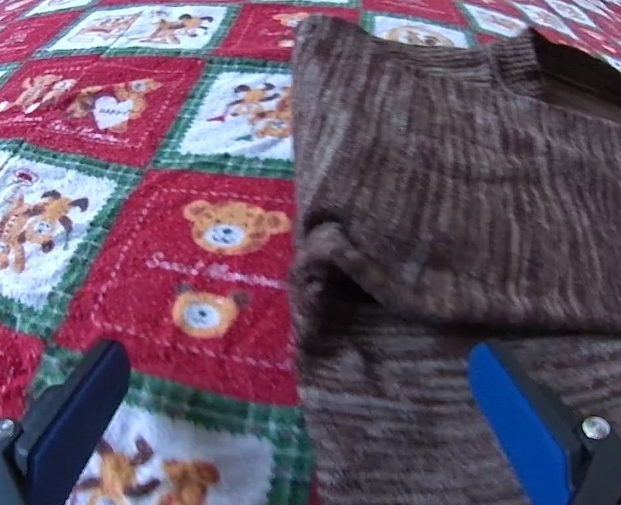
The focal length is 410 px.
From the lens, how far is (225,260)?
147 mm

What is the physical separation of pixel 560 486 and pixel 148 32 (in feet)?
1.09

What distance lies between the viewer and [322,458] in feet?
0.34

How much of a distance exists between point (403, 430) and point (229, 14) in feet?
0.99

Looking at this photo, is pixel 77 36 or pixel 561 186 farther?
pixel 77 36

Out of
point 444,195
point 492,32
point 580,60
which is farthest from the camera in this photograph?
point 492,32

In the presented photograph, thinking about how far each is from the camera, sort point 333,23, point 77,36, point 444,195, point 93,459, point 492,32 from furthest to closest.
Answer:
point 492,32, point 77,36, point 333,23, point 444,195, point 93,459

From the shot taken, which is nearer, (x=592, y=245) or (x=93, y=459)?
(x=93, y=459)

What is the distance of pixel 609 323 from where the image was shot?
0.429 feet

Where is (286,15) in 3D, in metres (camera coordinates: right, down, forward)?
(-0.017, -0.180, 0.272)

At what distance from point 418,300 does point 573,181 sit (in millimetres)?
120

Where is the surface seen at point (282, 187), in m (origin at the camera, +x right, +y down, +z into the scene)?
(-0.012, -0.028, 0.172)

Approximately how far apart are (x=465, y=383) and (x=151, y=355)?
10.1 cm

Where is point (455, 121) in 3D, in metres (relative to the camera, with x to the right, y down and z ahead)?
(0.072, -0.064, 0.185)

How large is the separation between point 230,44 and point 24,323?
0.707ft

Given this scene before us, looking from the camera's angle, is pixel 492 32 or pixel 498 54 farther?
pixel 492 32

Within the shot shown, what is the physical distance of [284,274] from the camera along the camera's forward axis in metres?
0.15

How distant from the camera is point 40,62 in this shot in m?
0.23

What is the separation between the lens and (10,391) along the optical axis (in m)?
0.10

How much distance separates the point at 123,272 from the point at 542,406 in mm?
140

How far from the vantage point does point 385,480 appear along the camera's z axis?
9.9 centimetres

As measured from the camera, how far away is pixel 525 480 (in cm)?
7.1

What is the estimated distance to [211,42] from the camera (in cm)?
24.6
